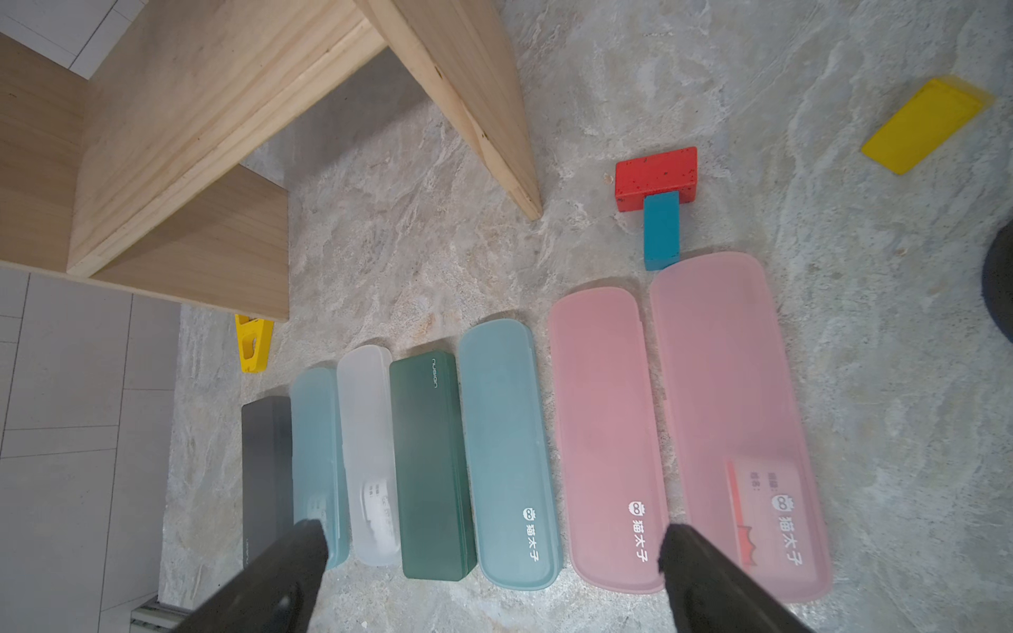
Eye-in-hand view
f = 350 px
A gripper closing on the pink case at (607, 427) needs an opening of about 80mm.
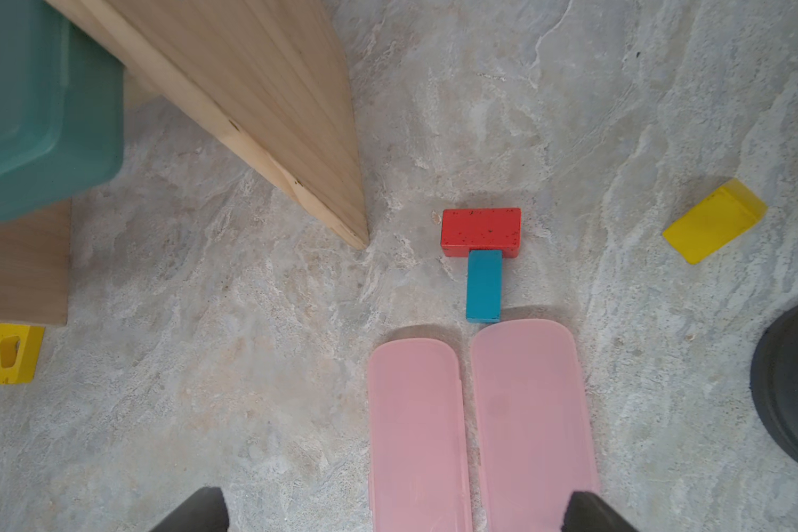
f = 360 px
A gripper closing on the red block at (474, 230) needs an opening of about 30mm.
